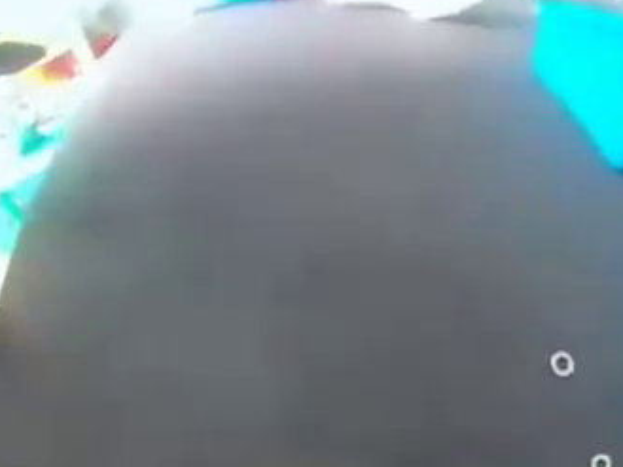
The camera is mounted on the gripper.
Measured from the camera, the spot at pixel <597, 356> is 119 mm away.
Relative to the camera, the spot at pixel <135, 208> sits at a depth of 205 mm.
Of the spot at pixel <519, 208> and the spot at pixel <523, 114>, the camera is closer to the spot at pixel <519, 208>.
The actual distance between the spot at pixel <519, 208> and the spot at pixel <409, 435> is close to 111 mm.
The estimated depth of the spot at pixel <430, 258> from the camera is 156 mm.
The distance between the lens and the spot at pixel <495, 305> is 139 mm.
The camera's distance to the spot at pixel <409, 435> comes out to 117 mm.
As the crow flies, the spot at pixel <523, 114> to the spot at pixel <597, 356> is 146 mm.
